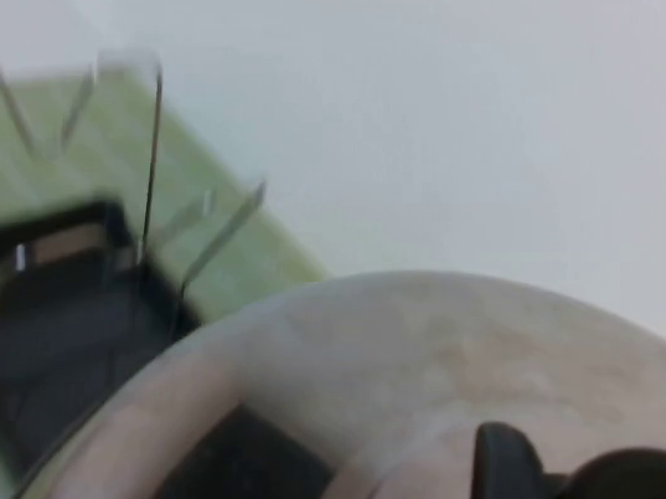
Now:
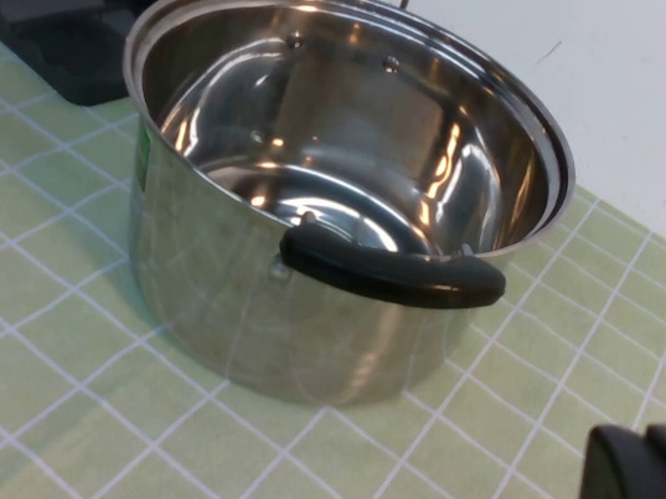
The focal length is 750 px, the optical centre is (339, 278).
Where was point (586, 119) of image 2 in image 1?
out of view
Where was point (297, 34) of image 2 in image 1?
out of view
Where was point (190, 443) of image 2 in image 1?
out of view
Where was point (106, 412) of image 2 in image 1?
out of view
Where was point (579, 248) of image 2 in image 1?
out of view
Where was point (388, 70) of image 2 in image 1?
out of view
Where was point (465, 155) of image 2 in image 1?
out of view
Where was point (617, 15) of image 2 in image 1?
out of view
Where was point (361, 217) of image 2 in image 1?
out of view
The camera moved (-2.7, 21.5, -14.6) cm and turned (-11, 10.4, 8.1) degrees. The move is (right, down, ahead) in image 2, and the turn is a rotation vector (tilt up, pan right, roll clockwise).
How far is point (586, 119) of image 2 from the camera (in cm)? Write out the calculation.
Same point in image 1: out of view, so can't triangulate
Estimated depth ~ 61.4 cm
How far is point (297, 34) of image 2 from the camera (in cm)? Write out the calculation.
Same point in image 1: out of view, so can't triangulate
Estimated depth ~ 46.3 cm
